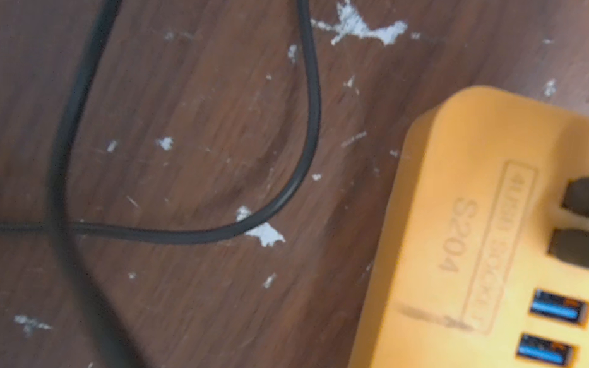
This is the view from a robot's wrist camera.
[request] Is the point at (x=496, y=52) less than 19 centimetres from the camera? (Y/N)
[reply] Y.
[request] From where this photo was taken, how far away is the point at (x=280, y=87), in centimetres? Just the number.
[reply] 12.6
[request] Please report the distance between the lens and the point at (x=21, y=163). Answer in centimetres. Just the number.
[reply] 13.3
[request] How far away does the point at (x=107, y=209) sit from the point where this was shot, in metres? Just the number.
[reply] 0.130
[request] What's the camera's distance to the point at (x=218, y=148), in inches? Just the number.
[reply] 5.0
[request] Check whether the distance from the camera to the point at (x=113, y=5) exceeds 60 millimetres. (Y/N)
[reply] Y.
